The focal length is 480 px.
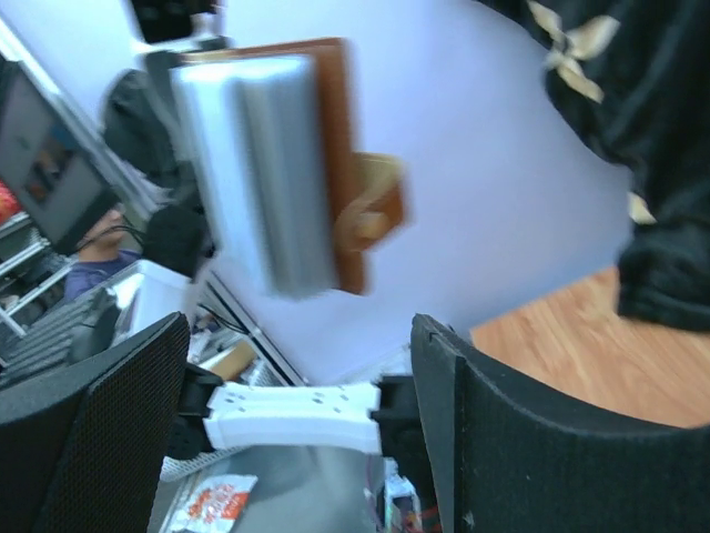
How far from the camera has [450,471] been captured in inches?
4.19

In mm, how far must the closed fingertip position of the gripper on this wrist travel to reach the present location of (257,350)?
728

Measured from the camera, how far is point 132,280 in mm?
664

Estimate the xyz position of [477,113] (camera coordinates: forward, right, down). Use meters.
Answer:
(0.683, 0.170, -0.215)

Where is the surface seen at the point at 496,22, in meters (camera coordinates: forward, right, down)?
(0.632, 0.183, -0.317)

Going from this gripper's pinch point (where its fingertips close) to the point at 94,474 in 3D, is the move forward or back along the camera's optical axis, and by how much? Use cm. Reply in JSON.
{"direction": "back", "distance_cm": 6.4}

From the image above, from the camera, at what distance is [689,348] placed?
54.4cm

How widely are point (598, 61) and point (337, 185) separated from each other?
0.48 m

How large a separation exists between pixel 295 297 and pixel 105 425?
0.11 metres

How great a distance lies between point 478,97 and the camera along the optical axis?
2.207 ft

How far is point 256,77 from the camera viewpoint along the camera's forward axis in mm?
161

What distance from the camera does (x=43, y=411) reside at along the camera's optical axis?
0.231 ft

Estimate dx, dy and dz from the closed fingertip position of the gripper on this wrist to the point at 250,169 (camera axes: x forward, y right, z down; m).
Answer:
(0.024, -0.021, -0.054)

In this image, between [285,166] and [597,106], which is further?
[597,106]

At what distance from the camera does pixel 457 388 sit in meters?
0.10

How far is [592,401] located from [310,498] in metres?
0.40

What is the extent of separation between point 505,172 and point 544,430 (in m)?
0.70

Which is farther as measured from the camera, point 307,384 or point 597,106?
point 307,384

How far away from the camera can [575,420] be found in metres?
0.07

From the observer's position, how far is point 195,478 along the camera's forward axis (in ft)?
2.93

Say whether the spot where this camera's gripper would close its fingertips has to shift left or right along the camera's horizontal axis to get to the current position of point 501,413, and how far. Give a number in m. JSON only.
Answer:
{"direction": "right", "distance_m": 0.041}

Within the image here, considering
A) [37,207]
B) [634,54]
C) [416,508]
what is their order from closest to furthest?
[634,54]
[416,508]
[37,207]

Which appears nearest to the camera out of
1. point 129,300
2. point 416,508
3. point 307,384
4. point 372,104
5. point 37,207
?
point 416,508

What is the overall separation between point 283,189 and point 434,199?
1.939ft

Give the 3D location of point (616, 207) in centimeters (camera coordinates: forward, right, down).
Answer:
(72.5, 38.0, -8.7)

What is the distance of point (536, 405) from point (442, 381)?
0.03 metres

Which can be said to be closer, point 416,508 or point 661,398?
point 661,398
